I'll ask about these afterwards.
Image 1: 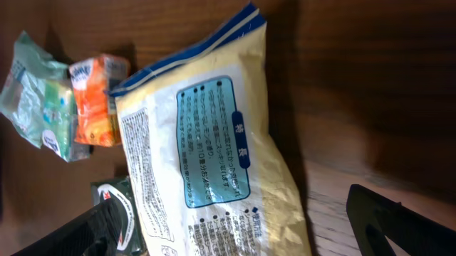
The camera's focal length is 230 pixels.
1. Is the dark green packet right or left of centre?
Left.
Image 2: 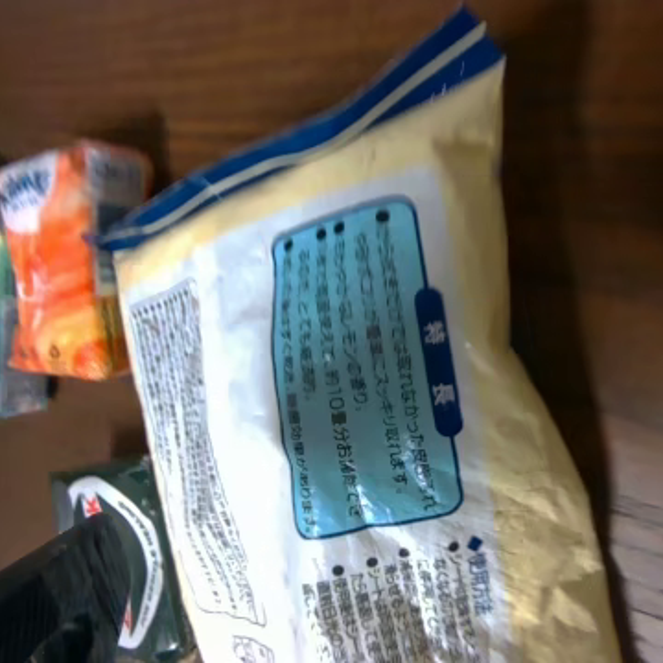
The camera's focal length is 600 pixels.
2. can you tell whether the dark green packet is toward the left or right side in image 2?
Left.
